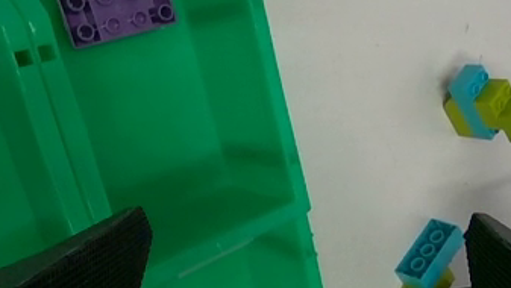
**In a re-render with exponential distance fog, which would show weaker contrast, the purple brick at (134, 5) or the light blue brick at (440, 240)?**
The light blue brick

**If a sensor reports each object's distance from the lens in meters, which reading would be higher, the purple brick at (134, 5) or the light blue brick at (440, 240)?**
The light blue brick

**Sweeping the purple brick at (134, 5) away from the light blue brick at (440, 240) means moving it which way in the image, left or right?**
Left

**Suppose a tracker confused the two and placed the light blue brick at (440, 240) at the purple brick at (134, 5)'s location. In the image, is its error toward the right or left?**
Left

